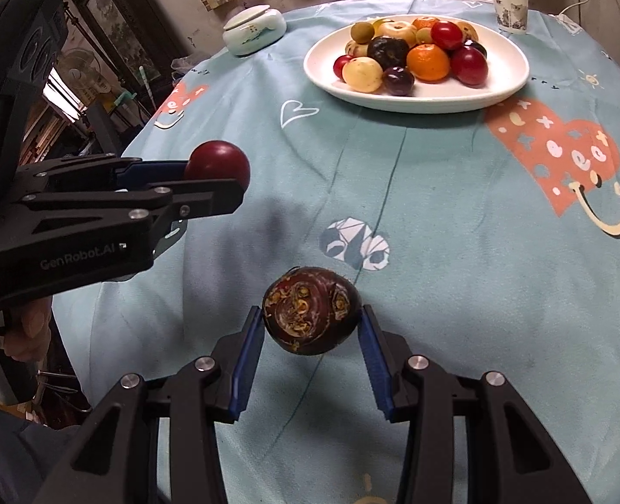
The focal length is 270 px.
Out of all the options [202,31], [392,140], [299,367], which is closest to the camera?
[299,367]

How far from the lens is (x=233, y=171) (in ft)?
0.43

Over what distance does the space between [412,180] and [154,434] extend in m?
0.20

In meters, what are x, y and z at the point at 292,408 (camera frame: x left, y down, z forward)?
(0.010, 0.090, 0.135)

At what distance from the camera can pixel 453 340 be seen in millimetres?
123

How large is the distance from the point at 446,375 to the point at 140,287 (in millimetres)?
262

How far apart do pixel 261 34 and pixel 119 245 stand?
52.5cm

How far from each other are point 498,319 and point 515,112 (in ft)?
0.60

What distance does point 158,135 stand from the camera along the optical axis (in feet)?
1.18

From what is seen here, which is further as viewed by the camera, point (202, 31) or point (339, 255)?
point (202, 31)

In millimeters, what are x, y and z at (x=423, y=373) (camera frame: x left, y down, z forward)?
(-35, 38, 71)

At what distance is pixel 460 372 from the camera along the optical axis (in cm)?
11.4

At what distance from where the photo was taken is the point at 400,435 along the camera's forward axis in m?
0.11

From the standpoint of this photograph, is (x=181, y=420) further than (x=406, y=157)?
No

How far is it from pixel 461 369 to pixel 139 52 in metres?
1.90

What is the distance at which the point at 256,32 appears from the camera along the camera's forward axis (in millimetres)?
374

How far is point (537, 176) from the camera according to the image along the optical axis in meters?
0.14

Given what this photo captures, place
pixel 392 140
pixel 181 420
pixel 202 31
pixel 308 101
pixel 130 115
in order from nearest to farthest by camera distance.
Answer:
1. pixel 181 420
2. pixel 392 140
3. pixel 308 101
4. pixel 202 31
5. pixel 130 115

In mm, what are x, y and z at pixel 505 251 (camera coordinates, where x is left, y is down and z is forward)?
(-119, 0, 131)

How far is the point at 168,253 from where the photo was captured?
0.23 meters

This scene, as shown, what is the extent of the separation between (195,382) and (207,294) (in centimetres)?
13.0

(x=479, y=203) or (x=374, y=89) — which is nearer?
(x=479, y=203)

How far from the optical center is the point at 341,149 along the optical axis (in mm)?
206
